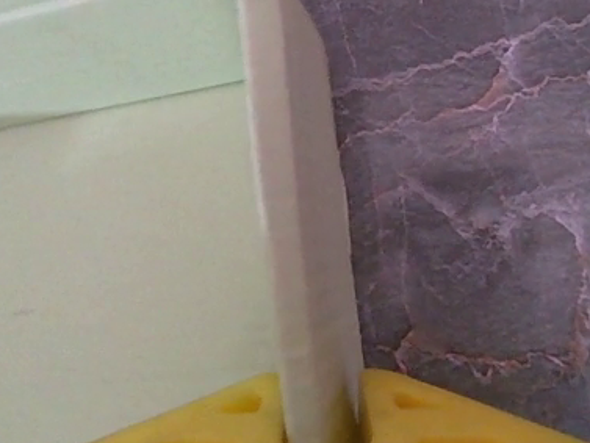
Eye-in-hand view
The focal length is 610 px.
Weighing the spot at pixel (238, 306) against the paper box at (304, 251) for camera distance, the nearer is the paper box at (304, 251).
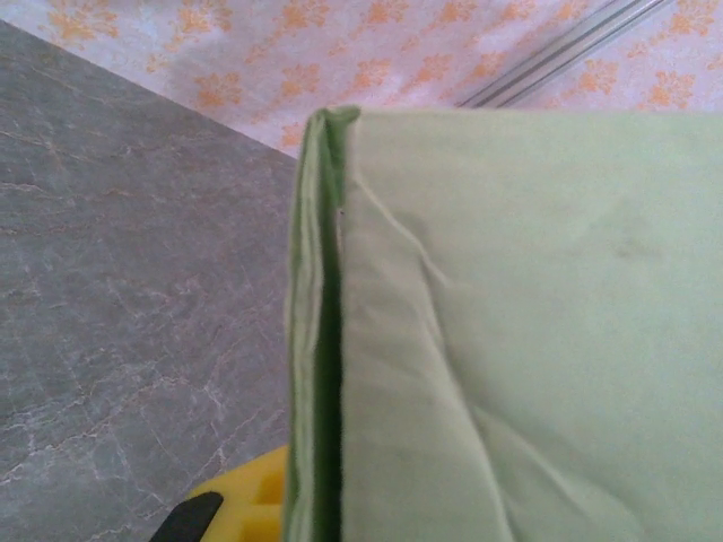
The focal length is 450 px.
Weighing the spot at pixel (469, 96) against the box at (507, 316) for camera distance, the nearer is the box at (507, 316).
